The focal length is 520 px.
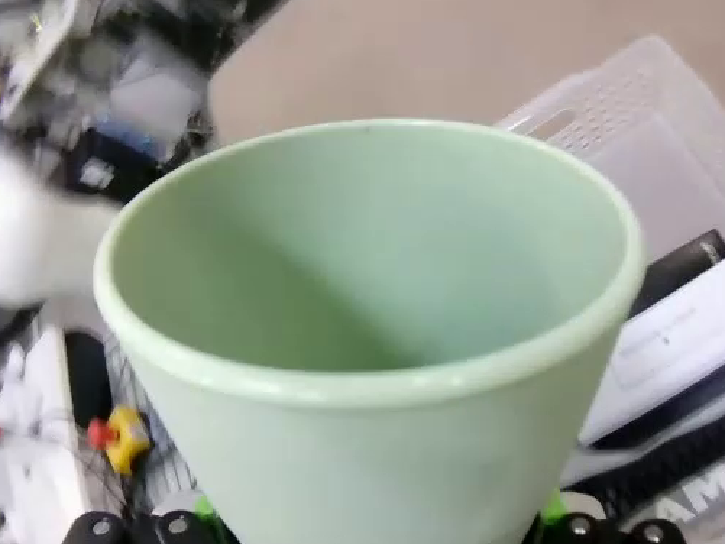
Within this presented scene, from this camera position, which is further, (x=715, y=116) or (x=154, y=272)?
(x=715, y=116)

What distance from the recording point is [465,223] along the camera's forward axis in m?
0.112

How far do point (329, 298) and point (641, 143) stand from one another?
1.055 feet

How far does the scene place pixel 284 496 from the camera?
0.206 ft

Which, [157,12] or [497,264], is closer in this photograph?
[497,264]

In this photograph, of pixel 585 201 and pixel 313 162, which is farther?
pixel 313 162

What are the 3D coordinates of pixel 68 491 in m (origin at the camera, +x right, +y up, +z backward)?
(-0.487, -0.362, -0.722)

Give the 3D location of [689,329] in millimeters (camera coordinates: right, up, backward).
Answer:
(170, -28, -235)

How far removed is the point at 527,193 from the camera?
98mm

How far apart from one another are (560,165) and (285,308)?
2.67 inches

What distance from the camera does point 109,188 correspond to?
186.5cm

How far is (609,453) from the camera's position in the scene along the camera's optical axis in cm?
23.9

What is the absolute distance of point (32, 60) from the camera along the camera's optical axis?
1.693 meters

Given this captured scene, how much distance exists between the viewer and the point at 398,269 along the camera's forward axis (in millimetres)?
123

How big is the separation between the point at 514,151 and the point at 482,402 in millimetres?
62

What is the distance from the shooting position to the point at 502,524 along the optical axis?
2.93 inches

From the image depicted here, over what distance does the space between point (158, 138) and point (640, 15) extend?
2.097m
